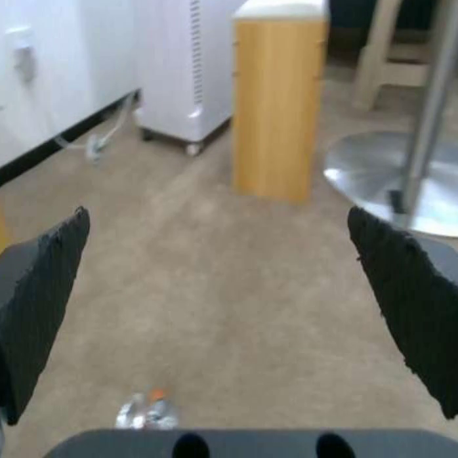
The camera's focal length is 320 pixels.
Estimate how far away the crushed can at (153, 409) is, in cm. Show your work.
Physical size ≈ 10.4 cm
Edge pixels: (120, 409), (174, 409)
Apparent size = 174 − 120 = 54 px
Depth = focal length × physical size / apparent size = 320 × 10.4 / 54 = 61.6 cm
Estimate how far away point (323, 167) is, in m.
1.145
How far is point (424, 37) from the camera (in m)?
1.564
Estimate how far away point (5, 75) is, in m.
1.165
